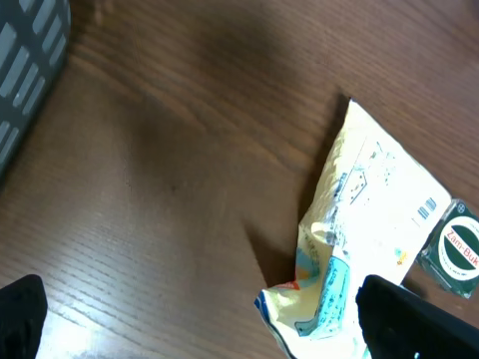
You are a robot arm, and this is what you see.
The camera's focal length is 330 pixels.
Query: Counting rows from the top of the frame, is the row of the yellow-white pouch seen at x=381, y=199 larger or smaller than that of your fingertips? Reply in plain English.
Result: The row number is smaller for the yellow-white pouch seen at x=381, y=199.
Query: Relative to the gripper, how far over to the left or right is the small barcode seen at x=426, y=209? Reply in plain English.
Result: I need to move sideways to line up with the small barcode seen at x=426, y=209, and the move is 187 millimetres to the right.
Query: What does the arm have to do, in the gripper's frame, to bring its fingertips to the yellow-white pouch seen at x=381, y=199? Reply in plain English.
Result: The hand-frame displacement from the fingertips to the yellow-white pouch seen at x=381, y=199 is 141 millimetres to the right, 51 millimetres down and 145 millimetres forward.
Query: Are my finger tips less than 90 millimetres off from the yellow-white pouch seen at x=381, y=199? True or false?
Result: False
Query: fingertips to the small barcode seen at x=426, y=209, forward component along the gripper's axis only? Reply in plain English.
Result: The forward offset of the small barcode seen at x=426, y=209 from the gripper's fingertips along the gripper's pointing direction is 156 millimetres.
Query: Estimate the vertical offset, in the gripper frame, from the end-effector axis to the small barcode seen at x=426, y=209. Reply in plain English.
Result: The up/down offset of the small barcode seen at x=426, y=209 from the tool axis, in the gripper's own frame, is 66 millimetres down.
